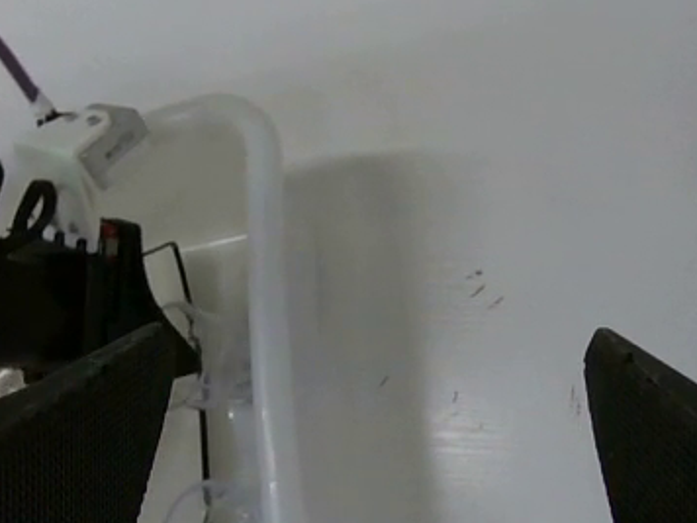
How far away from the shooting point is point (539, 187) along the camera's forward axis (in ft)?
1.567

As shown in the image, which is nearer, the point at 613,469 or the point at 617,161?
the point at 613,469

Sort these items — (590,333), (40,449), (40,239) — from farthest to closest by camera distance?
1. (590,333)
2. (40,239)
3. (40,449)

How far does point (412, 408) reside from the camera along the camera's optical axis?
0.473 m

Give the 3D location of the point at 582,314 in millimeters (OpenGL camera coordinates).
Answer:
(139, -31, -449)

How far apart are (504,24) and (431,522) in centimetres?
32.6

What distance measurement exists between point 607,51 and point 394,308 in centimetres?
21.6

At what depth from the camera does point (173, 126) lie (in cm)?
44.1

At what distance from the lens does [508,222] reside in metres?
0.479

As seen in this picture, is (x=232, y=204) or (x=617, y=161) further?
(x=232, y=204)

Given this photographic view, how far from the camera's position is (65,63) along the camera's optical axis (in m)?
0.648

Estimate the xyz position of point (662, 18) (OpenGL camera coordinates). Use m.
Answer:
(0.201, 0.156, -0.474)

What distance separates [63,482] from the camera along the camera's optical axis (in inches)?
4.24

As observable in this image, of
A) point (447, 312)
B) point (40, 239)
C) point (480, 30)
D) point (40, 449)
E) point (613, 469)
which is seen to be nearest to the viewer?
point (40, 449)

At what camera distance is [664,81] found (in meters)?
0.464

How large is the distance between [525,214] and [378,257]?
0.099 metres

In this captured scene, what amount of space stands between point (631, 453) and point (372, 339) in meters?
0.378

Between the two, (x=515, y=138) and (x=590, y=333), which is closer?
(x=590, y=333)

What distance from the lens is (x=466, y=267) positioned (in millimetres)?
482

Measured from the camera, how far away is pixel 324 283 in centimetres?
51.2

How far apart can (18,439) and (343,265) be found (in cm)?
41.6

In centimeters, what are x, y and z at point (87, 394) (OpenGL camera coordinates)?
(-3.8, -1.9, -11.5)

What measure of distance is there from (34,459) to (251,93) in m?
0.494
